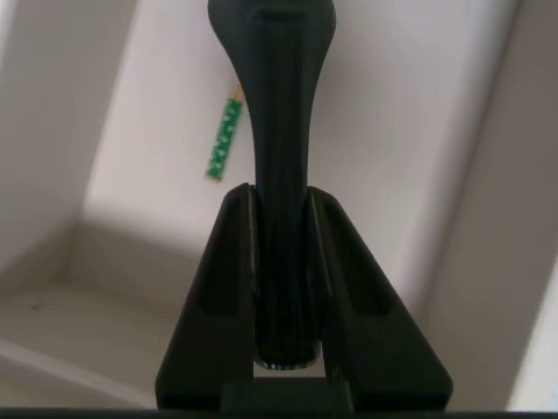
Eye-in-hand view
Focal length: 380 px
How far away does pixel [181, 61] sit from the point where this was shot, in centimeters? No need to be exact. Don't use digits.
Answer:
Thirty-two centimetres.
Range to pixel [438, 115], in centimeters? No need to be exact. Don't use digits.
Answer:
Thirty-one centimetres.
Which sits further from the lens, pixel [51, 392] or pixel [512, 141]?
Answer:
Pixel [512, 141].
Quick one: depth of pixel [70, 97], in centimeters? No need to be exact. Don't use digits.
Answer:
Twenty-seven centimetres.
